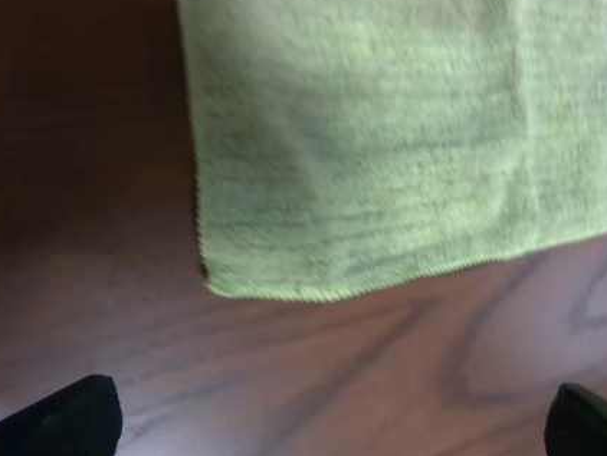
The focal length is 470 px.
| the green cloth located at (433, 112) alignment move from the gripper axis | 1.7 inches to the right and 1.3 inches up. |
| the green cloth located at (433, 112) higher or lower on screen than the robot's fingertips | Higher. |
